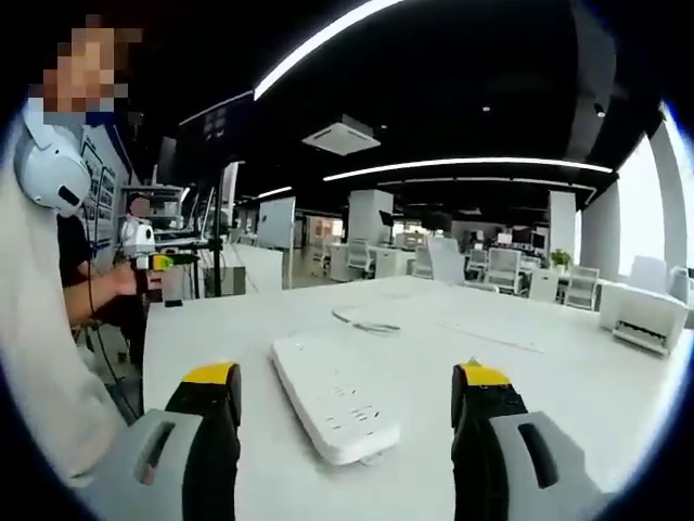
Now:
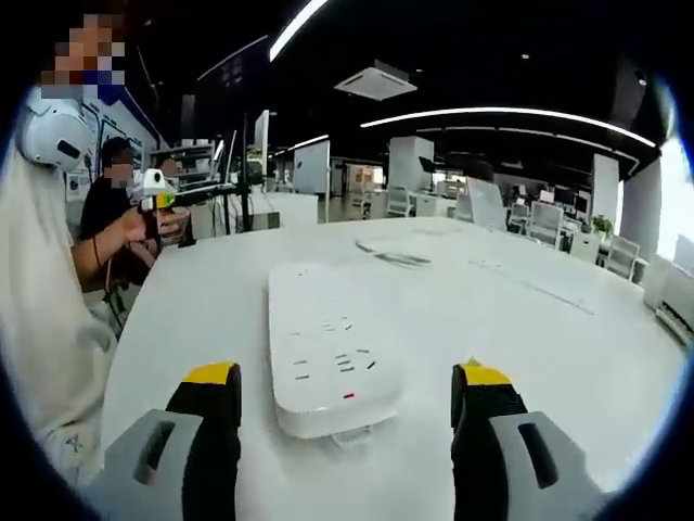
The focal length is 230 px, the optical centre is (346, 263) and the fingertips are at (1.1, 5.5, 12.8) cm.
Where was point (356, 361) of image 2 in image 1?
[366, 413]
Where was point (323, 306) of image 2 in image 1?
[331, 377]
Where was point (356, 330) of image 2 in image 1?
[361, 392]
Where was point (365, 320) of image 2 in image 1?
[365, 385]
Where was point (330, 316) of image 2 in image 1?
[338, 383]
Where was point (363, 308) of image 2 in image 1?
[360, 374]
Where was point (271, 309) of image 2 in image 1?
[289, 378]
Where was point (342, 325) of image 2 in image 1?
[349, 389]
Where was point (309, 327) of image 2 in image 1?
[327, 393]
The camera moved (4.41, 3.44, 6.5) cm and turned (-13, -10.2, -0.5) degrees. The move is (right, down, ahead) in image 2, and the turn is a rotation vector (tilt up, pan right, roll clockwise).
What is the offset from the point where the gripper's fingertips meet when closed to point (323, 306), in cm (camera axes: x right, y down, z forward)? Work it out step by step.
In image 1: (331, 377)
Lens distortion: small
Corrected for the turn = (331, 377) rotated by (13, 10.2, 0.5) degrees = (371, 318)
Parallax in x = 371 - 323 = 48 px
Pixels from centre = 371 - 346 = 25 px
Depth = (focal length · move right - pixels from centre · move ahead) / parallax = (230 · 4.41 - 25 · 6.5) / 48 = (1014.3 - 162.5) / 48 = 851.8 / 48 = 17.7 cm
Right of the camera = (x - centre x) · depth / focal length = (323 - 346) · 17.7 / 230 = -1.8 cm
Down from the camera = (y - centre y) · depth / focal length = (306 - 263) · 17.7 / 230 = 3.3 cm
Offset = (right, down, depth) - fingertips = (-1.8, 3.3, 17.7) - (1.1, 5.5, 12.8) = (-2.9, -2.2, 4.9) cm
If I closed now, would that point be between the fingertips? no
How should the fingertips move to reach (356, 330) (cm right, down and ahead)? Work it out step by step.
In image 1: (361, 392)
Lens distortion: noticeable, but triangulation still works here
Corrected for the turn = (361, 392) rotated by (13, 10.2, 0.5) degrees = (399, 333)
Parallax in x = 399 - 356 = 43 px
Pixels from centre = 399 - 346 = 53 px
Depth = (focal length · move right - pixels from centre · move ahead) / parallax = (230 · 4.41 - 53 · 6.5) / 43 = (1014.3 - 344.5) / 43 = 669.8 / 43 = 15.6 cm
Right of the camera = (x - centre x) · depth / focal length = (356 - 346) · 15.6 / 230 = 0.7 cm
Down from the camera = (y - centre y) · depth / focal length = (330 - 263) · 15.6 / 230 = 4.5 cm
Offset = (right, down, depth) - fingertips = (0.7, 4.5, 15.6) - (1.1, 5.5, 12.8) = (-0.4, -1.0, 2.8) cm
If I closed now, would that point be between the fingertips? no
